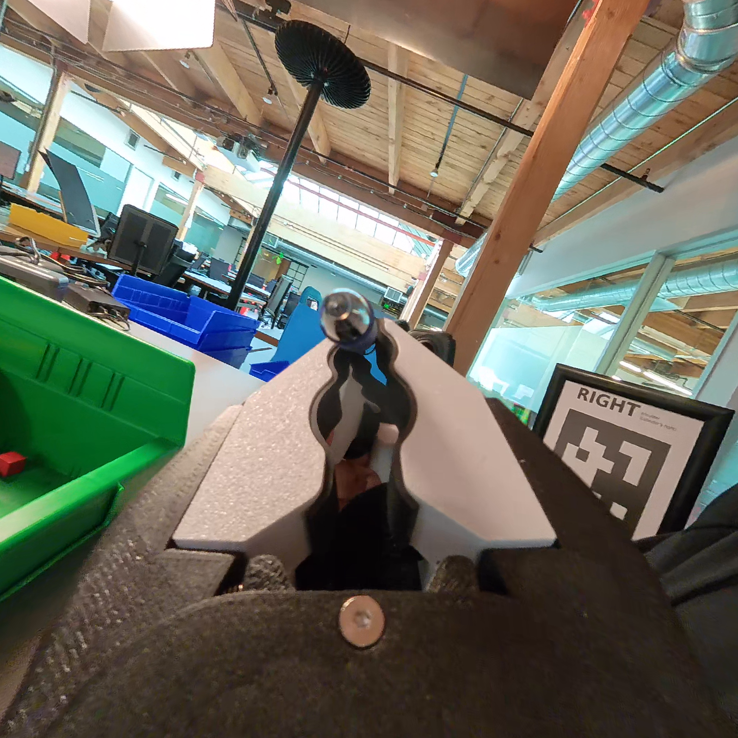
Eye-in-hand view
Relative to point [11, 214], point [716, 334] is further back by 163.7cm.
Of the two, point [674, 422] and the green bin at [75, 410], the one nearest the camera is the green bin at [75, 410].
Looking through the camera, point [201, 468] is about 7.7cm away.
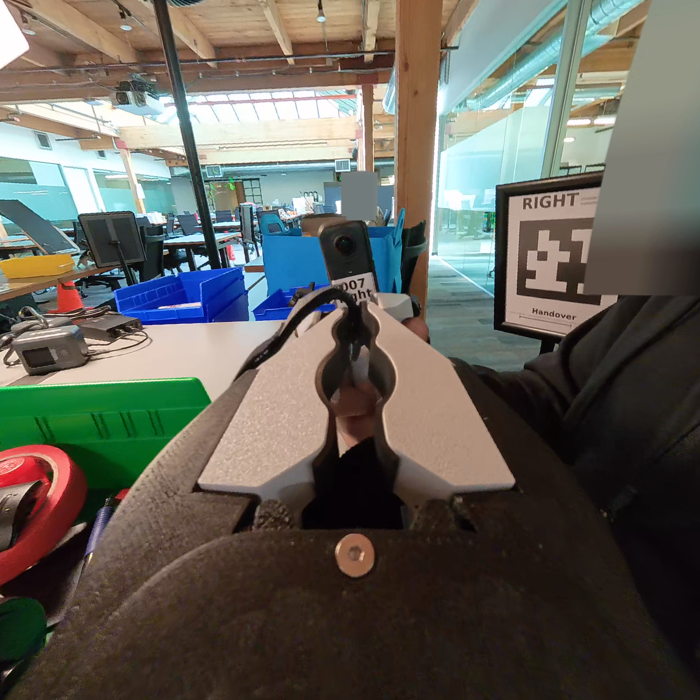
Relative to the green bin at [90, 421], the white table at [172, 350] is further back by 29.7cm.
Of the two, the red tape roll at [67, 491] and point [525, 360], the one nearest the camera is the red tape roll at [67, 491].
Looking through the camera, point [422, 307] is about 186.8cm away.
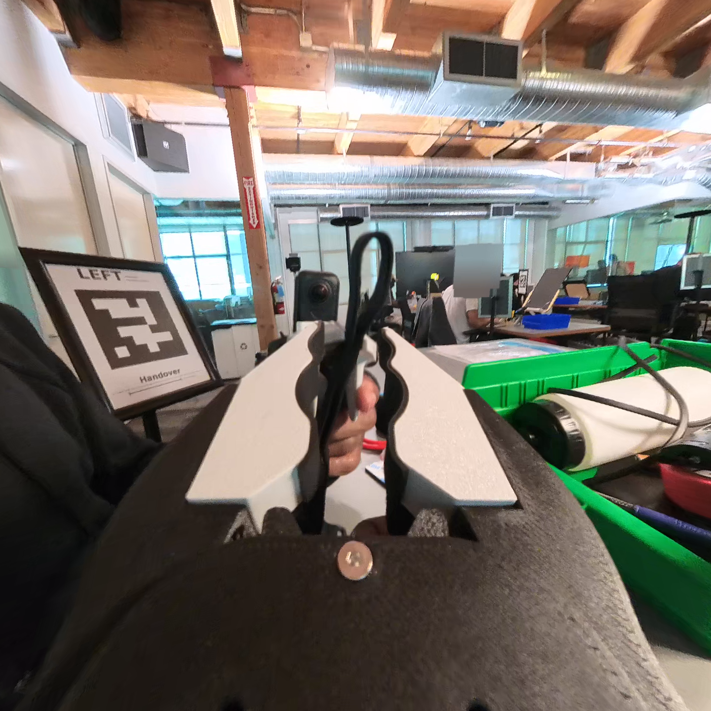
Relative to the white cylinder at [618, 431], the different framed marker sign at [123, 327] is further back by 28.8cm.
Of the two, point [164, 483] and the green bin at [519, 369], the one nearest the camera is point [164, 483].
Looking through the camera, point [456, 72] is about 223.9cm away.
